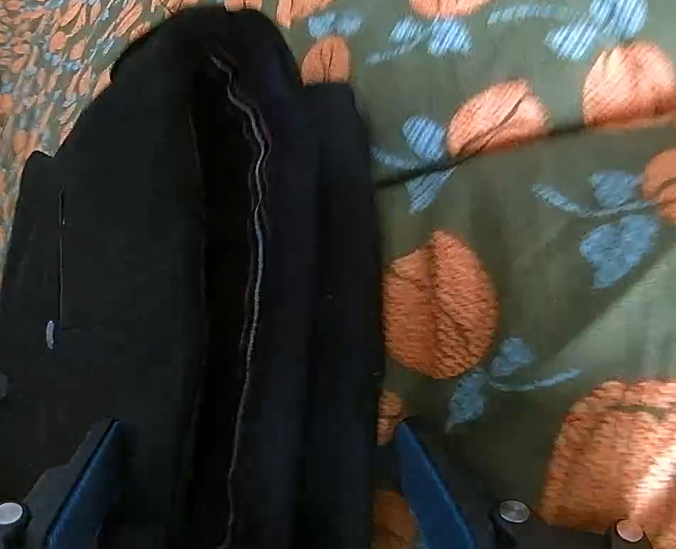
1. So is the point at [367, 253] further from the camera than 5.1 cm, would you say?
Yes.
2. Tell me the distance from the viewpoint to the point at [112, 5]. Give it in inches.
Around 14.4 in.
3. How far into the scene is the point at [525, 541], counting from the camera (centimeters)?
Around 6.5 cm.
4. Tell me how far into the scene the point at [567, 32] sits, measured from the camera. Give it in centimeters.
Around 10.0 cm.
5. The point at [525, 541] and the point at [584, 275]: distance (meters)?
Around 0.057 m.
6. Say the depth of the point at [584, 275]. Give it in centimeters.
Around 8.9 cm.
